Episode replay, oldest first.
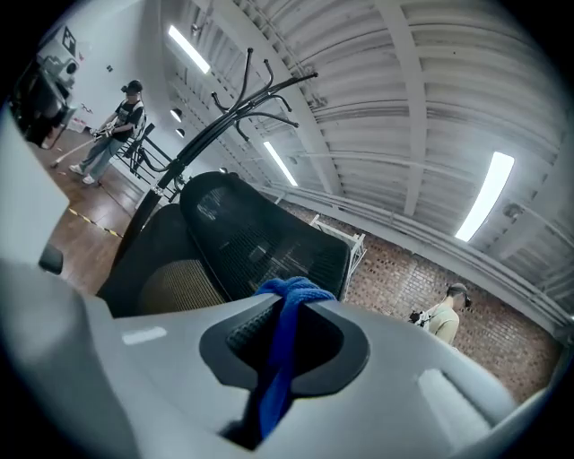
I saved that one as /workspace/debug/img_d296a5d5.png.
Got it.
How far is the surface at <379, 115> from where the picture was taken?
Relative to the camera, the surface at <379, 115> sits at a depth of 1.18 meters.
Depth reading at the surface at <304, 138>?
The distance from the camera to the surface at <304, 138> is 2.03 meters.
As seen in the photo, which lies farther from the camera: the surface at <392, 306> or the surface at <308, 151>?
Of the surface at <392, 306> and the surface at <308, 151>, the camera is farther from the surface at <308, 151>.
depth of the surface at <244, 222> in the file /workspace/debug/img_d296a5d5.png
The surface at <244, 222> in the file /workspace/debug/img_d296a5d5.png appears at a camera distance of 0.23 meters.
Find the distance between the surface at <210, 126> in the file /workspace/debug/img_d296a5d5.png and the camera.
The camera depth at the surface at <210, 126> in the file /workspace/debug/img_d296a5d5.png is 0.37 meters.
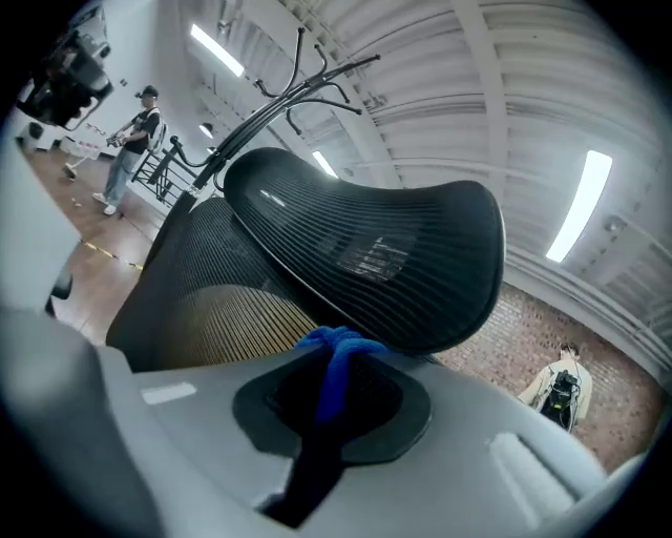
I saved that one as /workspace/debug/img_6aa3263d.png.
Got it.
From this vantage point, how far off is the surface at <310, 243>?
In this image, the depth of the surface at <310, 243> is roughly 0.15 meters.
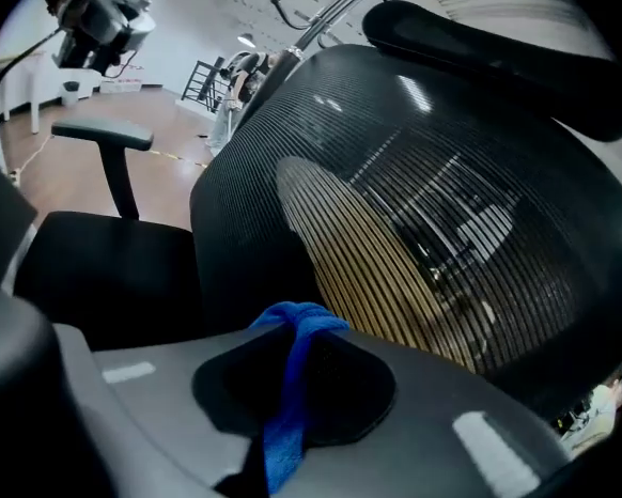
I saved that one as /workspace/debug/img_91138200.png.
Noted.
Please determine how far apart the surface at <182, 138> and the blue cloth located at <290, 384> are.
The distance separating the surface at <182, 138> and the blue cloth located at <290, 384> is roughly 2.47 meters.
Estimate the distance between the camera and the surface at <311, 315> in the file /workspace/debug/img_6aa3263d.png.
The surface at <311, 315> in the file /workspace/debug/img_6aa3263d.png appears at a camera distance of 0.13 meters.
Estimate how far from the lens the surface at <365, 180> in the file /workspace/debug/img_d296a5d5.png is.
Measured from the camera, the surface at <365, 180> in the file /workspace/debug/img_d296a5d5.png is 2.30 meters away.
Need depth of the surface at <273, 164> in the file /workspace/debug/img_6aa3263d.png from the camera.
The distance between the lens and the surface at <273, 164> in the file /workspace/debug/img_6aa3263d.png is 0.23 meters.
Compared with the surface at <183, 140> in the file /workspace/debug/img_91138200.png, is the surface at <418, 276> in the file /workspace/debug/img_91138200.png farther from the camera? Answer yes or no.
no
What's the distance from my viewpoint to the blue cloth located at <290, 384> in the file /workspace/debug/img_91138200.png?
The camera is separated from the blue cloth located at <290, 384> in the file /workspace/debug/img_91138200.png by 0.09 meters.
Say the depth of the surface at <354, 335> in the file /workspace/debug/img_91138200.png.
The surface at <354, 335> in the file /workspace/debug/img_91138200.png sits 0.08 meters from the camera.
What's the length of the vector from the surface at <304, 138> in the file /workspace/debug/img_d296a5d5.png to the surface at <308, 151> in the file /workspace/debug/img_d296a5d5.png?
The 3D distance between the surface at <304, 138> in the file /workspace/debug/img_d296a5d5.png and the surface at <308, 151> in the file /workspace/debug/img_d296a5d5.png comes to 0.26 meters.
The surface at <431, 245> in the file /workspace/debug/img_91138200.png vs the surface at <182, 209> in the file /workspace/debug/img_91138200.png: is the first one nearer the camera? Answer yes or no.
yes
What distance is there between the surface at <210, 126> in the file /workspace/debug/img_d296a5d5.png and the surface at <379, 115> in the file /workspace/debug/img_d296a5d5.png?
The distance of the surface at <210, 126> in the file /workspace/debug/img_d296a5d5.png from the surface at <379, 115> in the file /workspace/debug/img_d296a5d5.png is about 1.91 meters.
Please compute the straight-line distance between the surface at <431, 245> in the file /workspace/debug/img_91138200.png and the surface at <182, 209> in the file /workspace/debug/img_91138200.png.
The real-world distance between the surface at <431, 245> in the file /workspace/debug/img_91138200.png and the surface at <182, 209> in the file /workspace/debug/img_91138200.png is approximately 1.33 meters.
